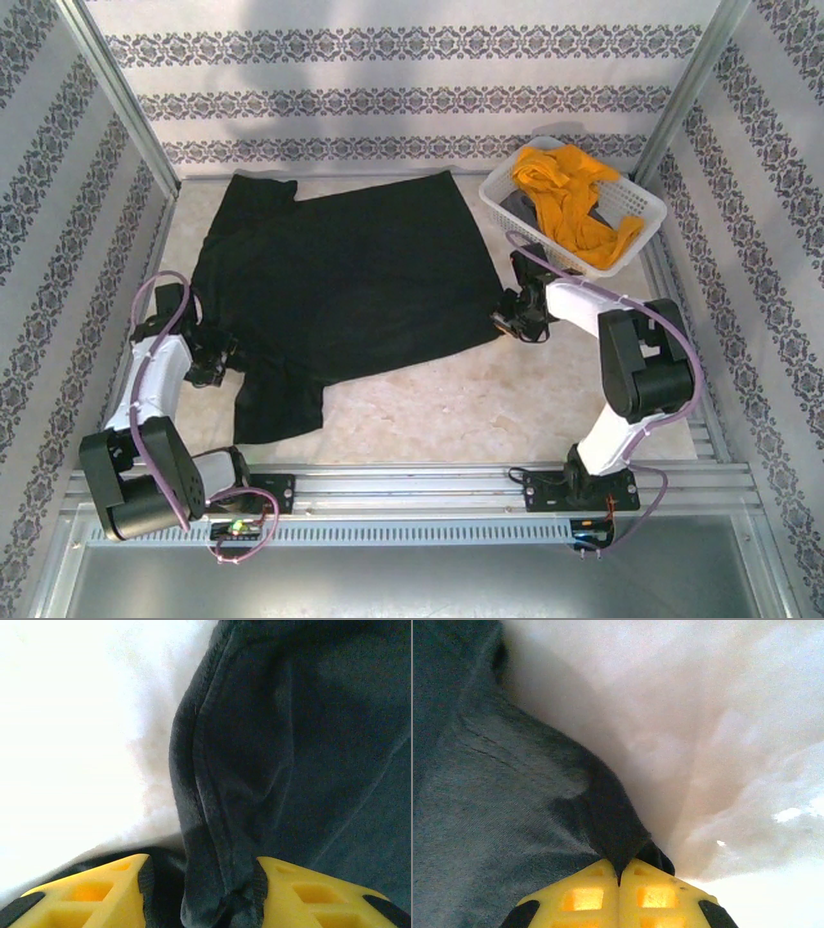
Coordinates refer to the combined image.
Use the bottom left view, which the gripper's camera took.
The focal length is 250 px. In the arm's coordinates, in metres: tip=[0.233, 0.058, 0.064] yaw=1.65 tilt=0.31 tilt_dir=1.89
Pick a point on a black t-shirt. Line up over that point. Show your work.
Black t-shirt: pixel (289, 748)
Going straight down, the gripper lands at: (173, 801)
Gap right in the image ≈ 0.060 m
Gap up in the image ≈ 0.030 m
Image right, in the arm's axes = (cos(yaw), sin(yaw)) = (cos(1.65), sin(1.65)) = (-0.079, 0.997)
Image up, in the arm's axes = (-sin(yaw), cos(yaw)) = (-0.997, -0.079)
Move = gap right * image right + gap up * image up = 0.060 * (-0.079, 0.997) + 0.030 * (-0.997, -0.079) = (-0.035, 0.057) m
New position = tip + move = (0.233, 0.058) + (-0.035, 0.057) = (0.198, 0.115) m
Distance to move = sqrt((-0.035)^2 + 0.057^2) = 0.067 m
Already lined up (within 0.02 m)? 0.067 >= 0.02, so no
